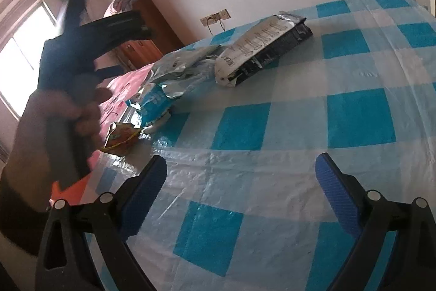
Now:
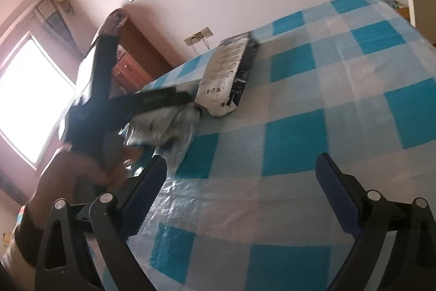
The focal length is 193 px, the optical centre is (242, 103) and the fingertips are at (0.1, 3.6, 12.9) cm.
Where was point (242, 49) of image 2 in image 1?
[290, 24]
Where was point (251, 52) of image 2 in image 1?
[298, 29]
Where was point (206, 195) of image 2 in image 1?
[258, 169]
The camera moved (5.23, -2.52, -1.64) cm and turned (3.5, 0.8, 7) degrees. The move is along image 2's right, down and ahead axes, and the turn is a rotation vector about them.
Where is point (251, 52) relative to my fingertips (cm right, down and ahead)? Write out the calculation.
Same point in image 1: (298, 29)
Lens distortion: too large to triangulate
Estimated depth ≈ 26.9 cm
Right of the camera ≈ 1.3 cm
Down from the camera ≈ -7.3 cm
Offset = (right, down, depth) - fingertips = (1.3, -7.3, 26.9) - (0.1, 3.6, 12.9) = (1.2, -10.9, 14.0) cm
Between the fingers? no
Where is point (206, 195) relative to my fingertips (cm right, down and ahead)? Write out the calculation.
Same point in image 1: (258, 169)
Lens distortion: too large to triangulate
Estimated depth ≈ 16.4 cm
Right of the camera ≈ -3.4 cm
Down from the camera ≈ 8.6 cm
Offset = (right, down, depth) - fingertips = (-3.4, 8.6, 16.4) - (0.1, 3.6, 12.9) = (-3.5, 5.0, 3.5) cm
Between the fingers? no
